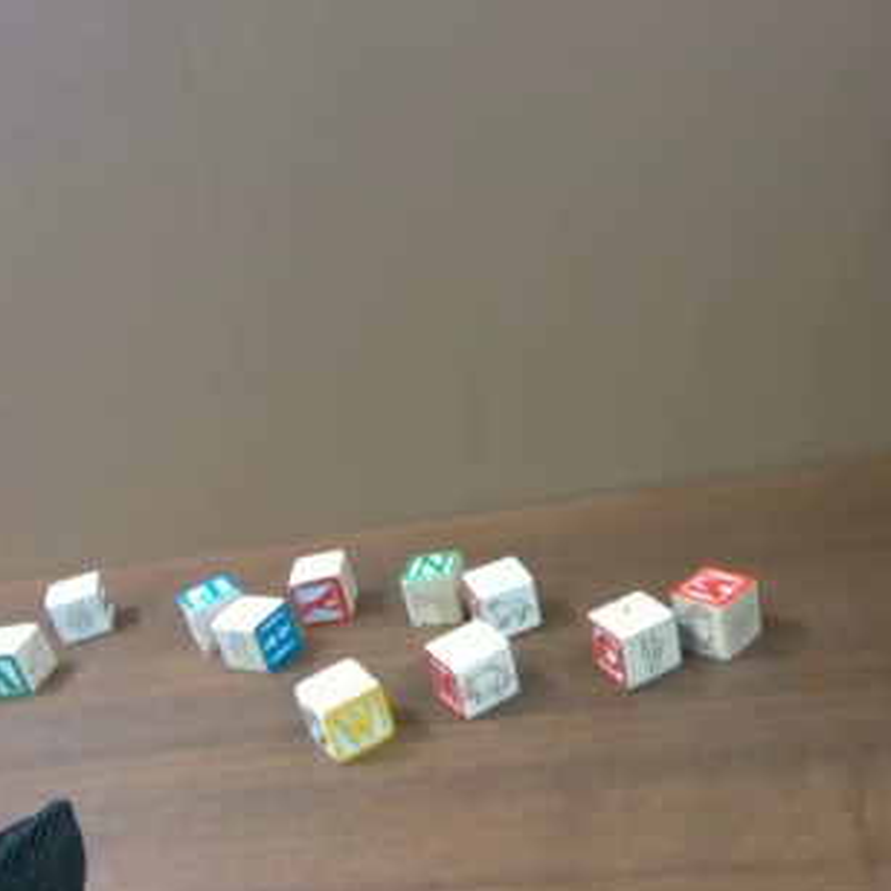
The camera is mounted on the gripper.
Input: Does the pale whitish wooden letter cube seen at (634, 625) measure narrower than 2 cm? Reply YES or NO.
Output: NO
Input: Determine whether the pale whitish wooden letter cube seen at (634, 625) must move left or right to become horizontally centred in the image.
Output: Left
